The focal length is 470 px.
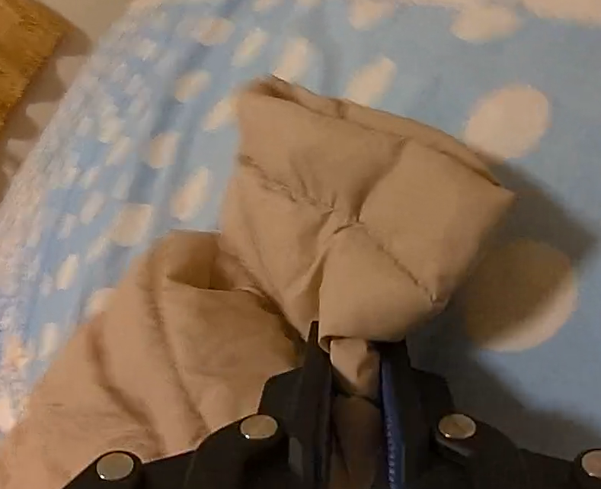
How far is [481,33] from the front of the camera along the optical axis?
15.8 centimetres

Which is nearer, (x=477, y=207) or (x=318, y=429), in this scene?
(x=318, y=429)

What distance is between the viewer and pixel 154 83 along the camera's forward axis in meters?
0.42

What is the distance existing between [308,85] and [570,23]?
0.424 ft

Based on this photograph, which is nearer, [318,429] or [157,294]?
[318,429]

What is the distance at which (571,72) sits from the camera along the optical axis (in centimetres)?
12.3

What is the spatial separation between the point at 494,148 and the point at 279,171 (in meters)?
0.07

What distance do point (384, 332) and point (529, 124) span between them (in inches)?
3.08

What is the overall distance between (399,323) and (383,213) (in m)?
0.03

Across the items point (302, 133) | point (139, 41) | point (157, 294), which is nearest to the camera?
point (302, 133)

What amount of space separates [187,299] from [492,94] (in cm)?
12.2

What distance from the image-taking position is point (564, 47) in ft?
0.42

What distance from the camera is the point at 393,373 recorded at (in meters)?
0.10

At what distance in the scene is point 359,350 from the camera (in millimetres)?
105

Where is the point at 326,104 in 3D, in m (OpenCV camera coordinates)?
(0.008, -0.046, 0.149)

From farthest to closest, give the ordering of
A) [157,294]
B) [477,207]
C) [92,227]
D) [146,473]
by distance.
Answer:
[92,227]
[157,294]
[477,207]
[146,473]

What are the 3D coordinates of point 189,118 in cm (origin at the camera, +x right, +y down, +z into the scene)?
(-7.8, -8.5, 30.9)

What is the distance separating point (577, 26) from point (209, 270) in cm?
15.6

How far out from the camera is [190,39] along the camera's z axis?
0.41 metres

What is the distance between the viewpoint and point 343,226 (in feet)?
0.40

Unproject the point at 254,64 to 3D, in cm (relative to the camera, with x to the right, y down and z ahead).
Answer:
(-3.0, -11.2, 28.0)

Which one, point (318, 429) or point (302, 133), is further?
point (302, 133)

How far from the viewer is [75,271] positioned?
338 mm
